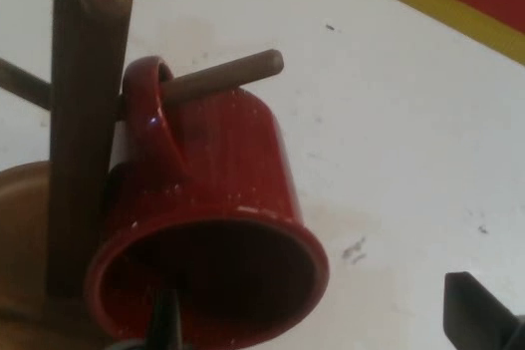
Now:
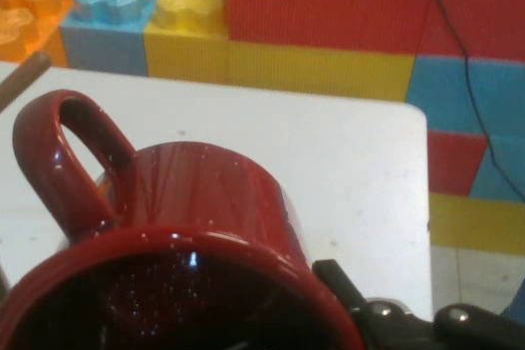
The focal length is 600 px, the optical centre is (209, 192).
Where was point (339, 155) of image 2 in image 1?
[513, 130]
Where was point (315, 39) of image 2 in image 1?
[492, 7]
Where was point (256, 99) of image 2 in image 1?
[428, 29]
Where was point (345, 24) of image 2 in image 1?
out of view
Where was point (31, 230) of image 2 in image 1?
hidden
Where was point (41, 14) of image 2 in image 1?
out of view
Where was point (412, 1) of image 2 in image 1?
out of view
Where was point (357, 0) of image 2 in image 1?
out of view
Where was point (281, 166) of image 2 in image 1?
[439, 113]
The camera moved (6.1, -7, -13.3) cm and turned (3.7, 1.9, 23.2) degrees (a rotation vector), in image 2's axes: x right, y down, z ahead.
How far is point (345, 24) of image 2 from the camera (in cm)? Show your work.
Match in image 1: out of view, so can't triangulate
Depth by eye ≈ 92.8 cm
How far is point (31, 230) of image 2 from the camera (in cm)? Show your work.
Match in image 1: hidden, so can't triangulate
Depth by eye ≈ 58.7 cm
